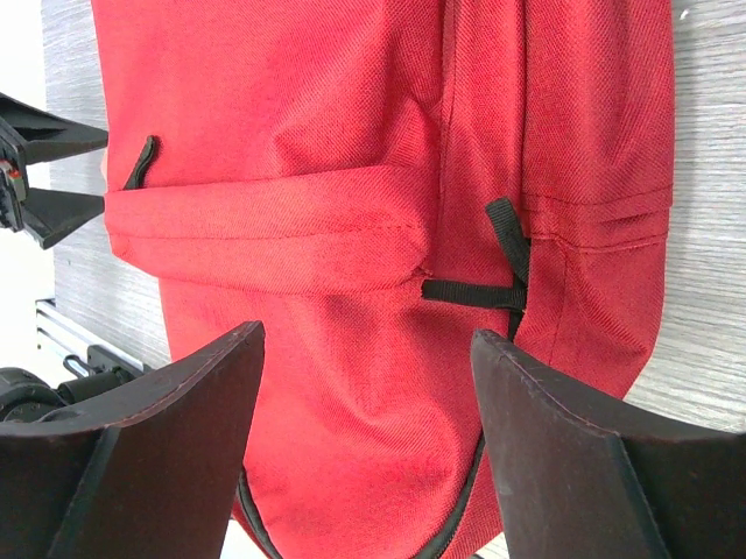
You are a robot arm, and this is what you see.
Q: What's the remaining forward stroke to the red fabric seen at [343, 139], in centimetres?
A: The red fabric seen at [343, 139] is 7.7 centimetres ahead.
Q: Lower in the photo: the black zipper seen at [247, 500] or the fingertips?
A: In the photo, the black zipper seen at [247, 500] appears lower than the fingertips.
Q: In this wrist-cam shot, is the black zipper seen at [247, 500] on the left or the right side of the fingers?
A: left
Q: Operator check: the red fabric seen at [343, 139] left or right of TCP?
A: Left, I think.
